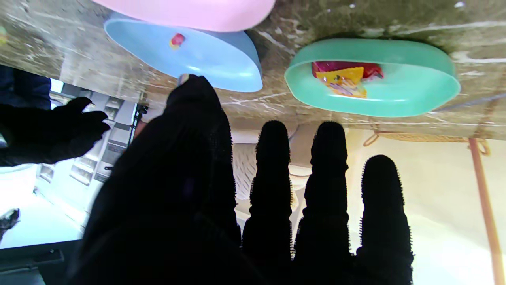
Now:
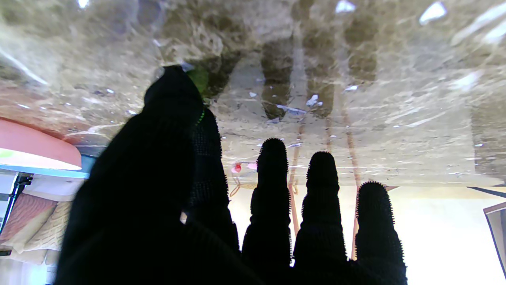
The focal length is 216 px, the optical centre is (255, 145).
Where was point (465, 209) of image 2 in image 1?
out of view
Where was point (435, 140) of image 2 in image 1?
out of view
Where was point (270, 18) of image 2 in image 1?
out of view
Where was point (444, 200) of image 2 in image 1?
out of view
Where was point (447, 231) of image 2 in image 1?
out of view
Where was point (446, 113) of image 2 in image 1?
out of view
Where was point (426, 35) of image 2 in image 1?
out of view
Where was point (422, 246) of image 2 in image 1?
out of view
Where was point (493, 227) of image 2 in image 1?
out of view
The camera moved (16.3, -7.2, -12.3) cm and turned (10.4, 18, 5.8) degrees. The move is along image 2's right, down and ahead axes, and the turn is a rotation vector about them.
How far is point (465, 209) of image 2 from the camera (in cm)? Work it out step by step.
In image 1: out of view, so can't triangulate
Depth ≈ 41.7 cm
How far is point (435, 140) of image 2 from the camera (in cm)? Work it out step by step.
In image 1: out of view, so can't triangulate
Depth ≈ 15.7 cm
